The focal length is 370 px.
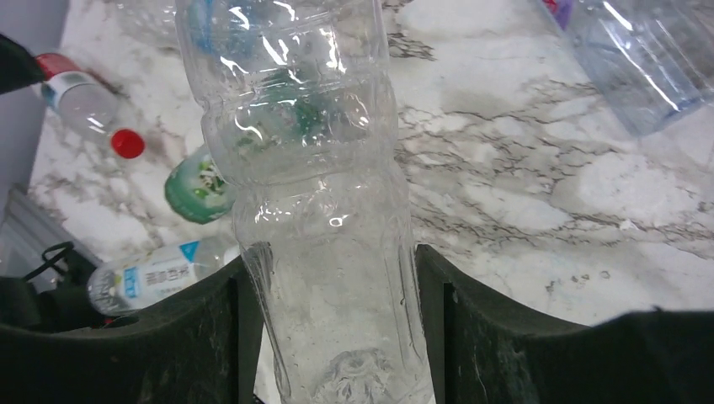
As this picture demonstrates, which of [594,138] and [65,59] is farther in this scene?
[65,59]

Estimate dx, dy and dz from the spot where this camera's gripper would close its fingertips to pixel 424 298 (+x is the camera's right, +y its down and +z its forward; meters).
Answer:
(0.028, 0.012, -0.029)

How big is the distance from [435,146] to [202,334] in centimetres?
25.7

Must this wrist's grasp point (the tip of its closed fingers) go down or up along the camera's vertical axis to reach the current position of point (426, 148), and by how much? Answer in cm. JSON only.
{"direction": "up", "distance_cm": 6.5}

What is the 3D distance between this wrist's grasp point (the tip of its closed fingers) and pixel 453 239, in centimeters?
17.0

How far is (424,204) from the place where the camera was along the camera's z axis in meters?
0.307

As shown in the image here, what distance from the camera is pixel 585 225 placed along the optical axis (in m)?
0.258

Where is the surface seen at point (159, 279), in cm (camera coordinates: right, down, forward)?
(-19.6, 7.3, 35.6)

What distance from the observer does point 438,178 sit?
0.302 meters

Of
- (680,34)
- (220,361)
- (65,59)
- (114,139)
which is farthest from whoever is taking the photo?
(65,59)

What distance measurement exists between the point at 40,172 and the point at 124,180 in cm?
20.7

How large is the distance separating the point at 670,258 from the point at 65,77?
0.623 metres

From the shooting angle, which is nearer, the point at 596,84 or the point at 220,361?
the point at 220,361

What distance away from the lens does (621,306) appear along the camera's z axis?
0.250 metres

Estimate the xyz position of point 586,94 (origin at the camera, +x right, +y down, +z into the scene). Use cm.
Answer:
(16.1, -7.8, 25.6)

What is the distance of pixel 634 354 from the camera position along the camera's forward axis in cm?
3.5

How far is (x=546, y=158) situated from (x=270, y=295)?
0.759ft

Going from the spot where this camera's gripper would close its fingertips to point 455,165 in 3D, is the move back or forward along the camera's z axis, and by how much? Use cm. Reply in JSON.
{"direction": "forward", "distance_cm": 14.6}

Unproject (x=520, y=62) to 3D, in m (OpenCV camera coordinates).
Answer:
(0.122, -0.107, 0.274)

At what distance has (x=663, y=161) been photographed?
23.8 cm

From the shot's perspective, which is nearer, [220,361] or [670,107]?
[220,361]

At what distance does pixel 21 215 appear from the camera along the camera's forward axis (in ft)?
1.929

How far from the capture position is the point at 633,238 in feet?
0.807

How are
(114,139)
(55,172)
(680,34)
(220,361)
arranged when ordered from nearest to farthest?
(220,361) → (680,34) → (114,139) → (55,172)

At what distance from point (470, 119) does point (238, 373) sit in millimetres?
254

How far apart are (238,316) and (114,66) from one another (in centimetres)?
52.9

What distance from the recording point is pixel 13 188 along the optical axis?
0.598 m
